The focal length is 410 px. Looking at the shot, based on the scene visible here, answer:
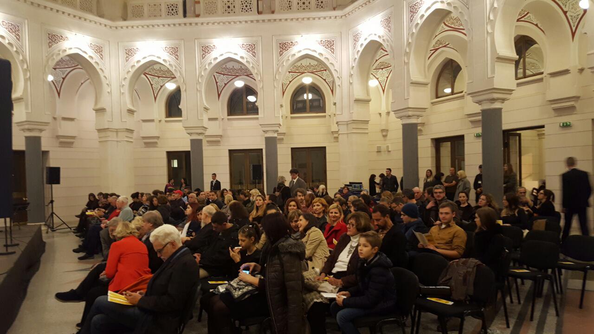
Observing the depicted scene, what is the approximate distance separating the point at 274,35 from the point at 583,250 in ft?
32.8

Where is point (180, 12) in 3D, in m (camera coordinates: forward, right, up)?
(12.81, -3.62, 4.81)

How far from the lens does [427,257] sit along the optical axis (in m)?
3.93

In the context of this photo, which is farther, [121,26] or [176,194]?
[121,26]

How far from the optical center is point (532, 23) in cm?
972

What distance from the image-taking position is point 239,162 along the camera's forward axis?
635 inches

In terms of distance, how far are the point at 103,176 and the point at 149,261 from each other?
965 centimetres

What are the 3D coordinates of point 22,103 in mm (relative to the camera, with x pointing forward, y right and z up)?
(10914, -7282, 1693)

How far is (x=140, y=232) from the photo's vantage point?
501 centimetres

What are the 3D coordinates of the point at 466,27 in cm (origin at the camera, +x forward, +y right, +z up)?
(826, 340, 281)

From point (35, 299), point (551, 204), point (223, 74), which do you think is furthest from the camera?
point (223, 74)

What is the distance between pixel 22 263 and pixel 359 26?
9.80 metres

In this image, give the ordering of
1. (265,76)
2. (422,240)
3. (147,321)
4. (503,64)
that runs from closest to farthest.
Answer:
(147,321) < (422,240) < (503,64) < (265,76)

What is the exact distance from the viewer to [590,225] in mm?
8289

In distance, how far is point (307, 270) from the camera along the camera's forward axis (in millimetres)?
3693

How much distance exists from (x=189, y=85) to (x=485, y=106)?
27.6ft

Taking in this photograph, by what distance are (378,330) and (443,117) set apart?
966 centimetres

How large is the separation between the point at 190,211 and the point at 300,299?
3513 mm

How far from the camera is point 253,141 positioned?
16.0 m

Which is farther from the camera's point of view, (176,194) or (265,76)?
(265,76)

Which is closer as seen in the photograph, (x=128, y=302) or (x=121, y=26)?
(x=128, y=302)

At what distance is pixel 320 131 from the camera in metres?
15.9

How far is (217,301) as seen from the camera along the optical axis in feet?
11.5
